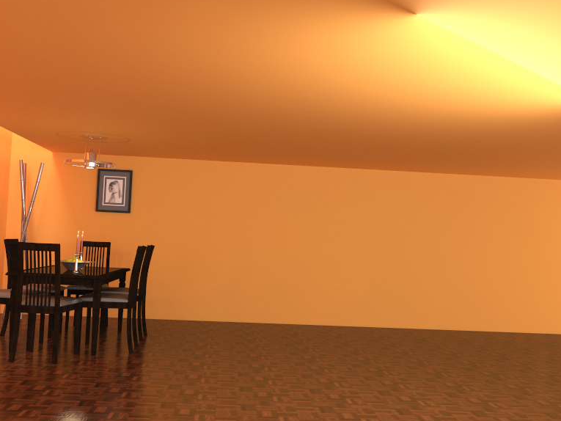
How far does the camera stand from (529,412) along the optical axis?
3.62 m

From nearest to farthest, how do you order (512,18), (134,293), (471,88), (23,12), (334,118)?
(512,18) → (23,12) → (471,88) → (334,118) → (134,293)

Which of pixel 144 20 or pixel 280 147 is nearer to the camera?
pixel 144 20

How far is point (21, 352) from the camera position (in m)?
4.67

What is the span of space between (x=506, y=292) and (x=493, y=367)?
2427 millimetres

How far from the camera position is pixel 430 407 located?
11.9 ft

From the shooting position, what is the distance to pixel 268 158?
654cm

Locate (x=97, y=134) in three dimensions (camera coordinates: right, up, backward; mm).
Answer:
(-1545, 642, -5493)

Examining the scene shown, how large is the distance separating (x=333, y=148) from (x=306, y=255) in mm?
1709

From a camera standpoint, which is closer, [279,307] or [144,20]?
[144,20]

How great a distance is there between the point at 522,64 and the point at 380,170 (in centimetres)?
427

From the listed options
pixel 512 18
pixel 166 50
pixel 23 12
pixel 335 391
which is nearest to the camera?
pixel 512 18

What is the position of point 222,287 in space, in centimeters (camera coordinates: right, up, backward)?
(-62, -83, -694)

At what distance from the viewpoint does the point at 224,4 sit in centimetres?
230

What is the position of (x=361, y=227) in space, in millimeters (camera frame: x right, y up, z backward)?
(879, -188, -7095)

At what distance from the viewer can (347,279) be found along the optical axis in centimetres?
706

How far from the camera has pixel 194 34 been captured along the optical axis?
265 centimetres

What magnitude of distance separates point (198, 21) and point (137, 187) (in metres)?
4.60

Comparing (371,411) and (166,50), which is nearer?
(166,50)

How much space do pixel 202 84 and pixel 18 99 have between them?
1.40m

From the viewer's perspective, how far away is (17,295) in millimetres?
4366

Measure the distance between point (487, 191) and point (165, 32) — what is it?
5373 millimetres

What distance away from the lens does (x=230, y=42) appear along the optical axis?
9.02ft
